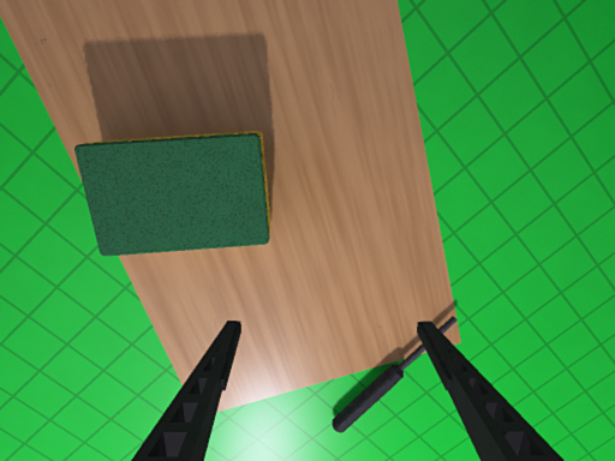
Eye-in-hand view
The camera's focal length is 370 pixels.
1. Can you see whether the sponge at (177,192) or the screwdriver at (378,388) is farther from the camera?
Of the two, the sponge at (177,192) and the screwdriver at (378,388), the farther is the screwdriver.
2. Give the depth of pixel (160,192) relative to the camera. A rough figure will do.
From the viewpoint of this photo, pixel (160,192) is 20 cm away.
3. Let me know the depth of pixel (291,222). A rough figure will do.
Pixel (291,222) is at a depth of 24 cm.
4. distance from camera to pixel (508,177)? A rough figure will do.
From where the picture was taken, pixel (508,177) is about 24 cm away.
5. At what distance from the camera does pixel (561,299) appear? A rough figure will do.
The picture puts pixel (561,299) at a depth of 27 cm.
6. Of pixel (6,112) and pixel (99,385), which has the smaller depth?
In the comparison between pixel (6,112) and pixel (99,385), the closer to the camera is pixel (6,112).
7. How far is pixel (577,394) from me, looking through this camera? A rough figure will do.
In this image, the depth of pixel (577,394) is roughly 30 cm.
